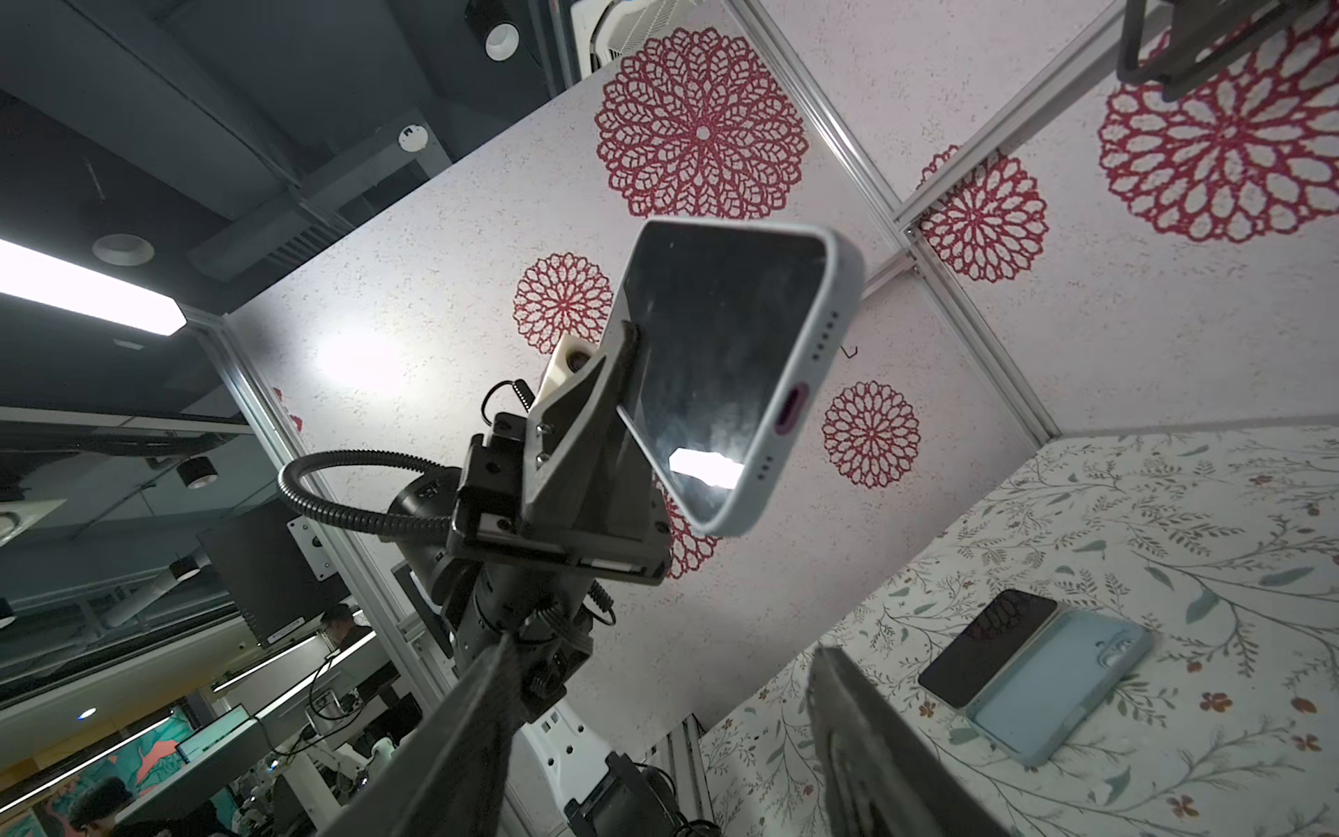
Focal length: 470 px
I'd like to know the width of the empty blue case at (x=1057, y=681). Use millimetres. Roughly is fine. Write numbers in words. Answer: seventy-seven millimetres
How far is the screen at (x=717, y=370) from me, looking through this camera (millimetres)? Roughly is fine. Write numbers in words. Answer: one hundred twenty-two millimetres
Give the true size of the empty blue case at (x=1057, y=681) along its longest axis. Use millimetres. Roughly is fine. Write numbers in words. Answer: one hundred fifty-one millimetres
What's the camera's distance to the empty blue case at (x=1057, y=681) (millimetres)? Roughly is fine. Write numbers in words. Answer: four hundred three millimetres
